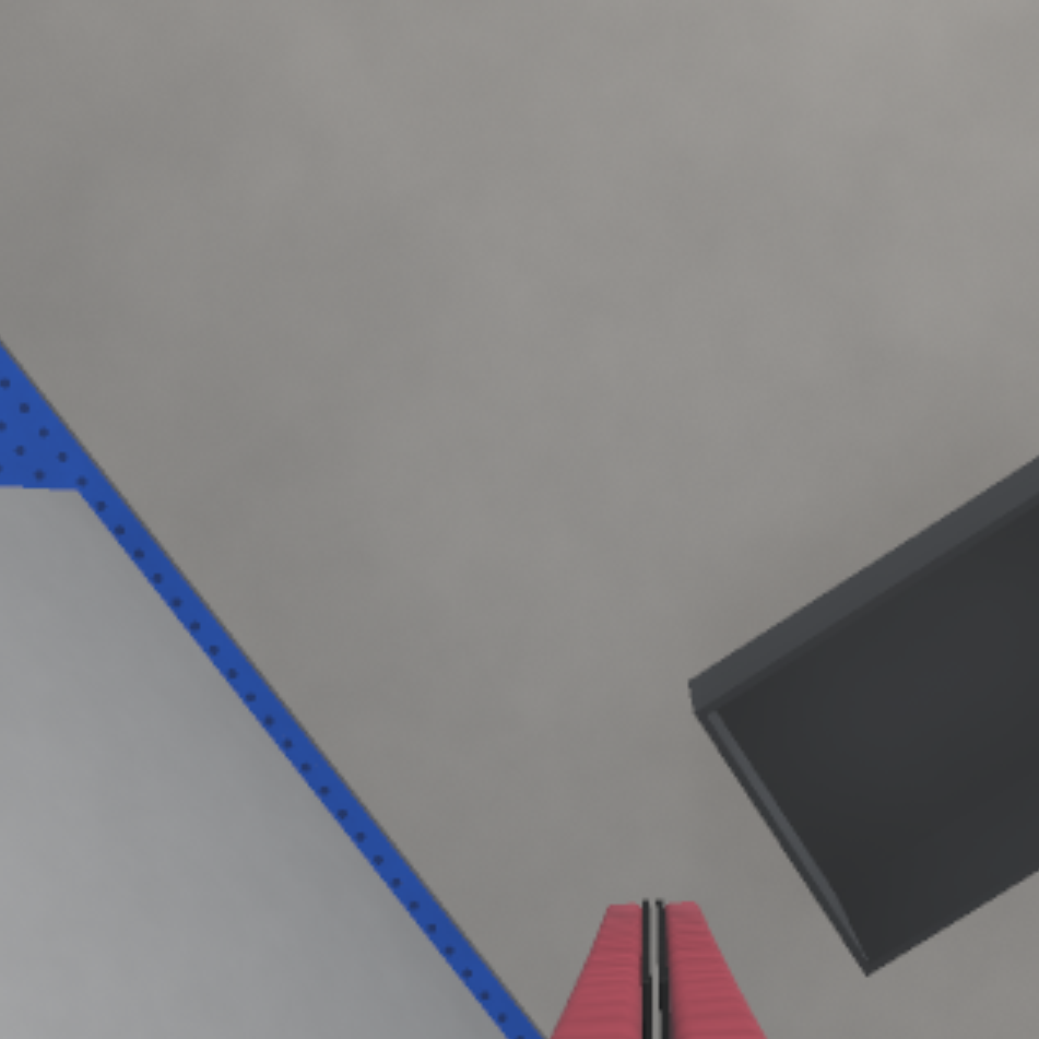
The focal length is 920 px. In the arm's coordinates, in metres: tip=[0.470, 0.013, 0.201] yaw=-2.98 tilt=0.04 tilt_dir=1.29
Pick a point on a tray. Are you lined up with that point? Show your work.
Tray: at (984, 699)
Where the gripper would land: (656, 729)
Gap right in the picture ≈ 0.091 m
Gap up in the picture ≈ 0.006 m
Picture right, in the arm's axes = (cos(yaw), sin(yaw)) = (cos(-2.98), sin(-2.98)) = (-0.987, -0.161)
Picture up, in the arm's axes = (-sin(yaw), cos(yaw)) = (0.161, -0.987)
Move = gap right * picture right + gap up * picture up = 0.091 * (-0.987, -0.161) + 0.006 * (0.161, -0.987) = (-0.089, -0.021) m
Target = tip + move = (0.470, 0.013) + (-0.089, -0.021) = (0.381, -0.008) m
Length of the move = sqrt((-0.089)^2 + (-0.021)^2) = 0.091 m
Lined up (within 0.02 m)? 0.091 >= 0.02, so no
